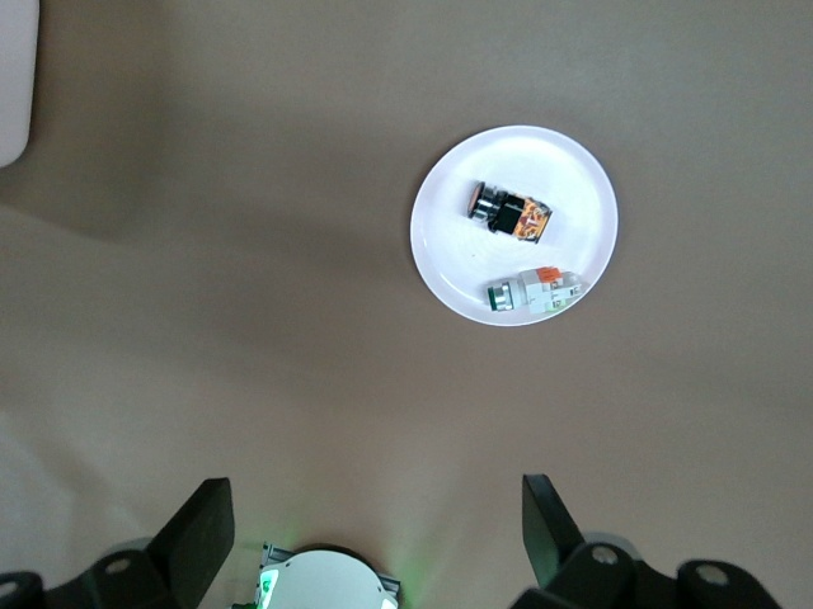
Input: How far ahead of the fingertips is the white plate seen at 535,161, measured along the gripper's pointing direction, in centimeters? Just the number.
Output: 28.3
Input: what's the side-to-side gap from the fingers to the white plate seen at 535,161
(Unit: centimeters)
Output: right by 12.3
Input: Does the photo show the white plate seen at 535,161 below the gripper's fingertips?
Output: no
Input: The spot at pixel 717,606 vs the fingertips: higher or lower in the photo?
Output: lower
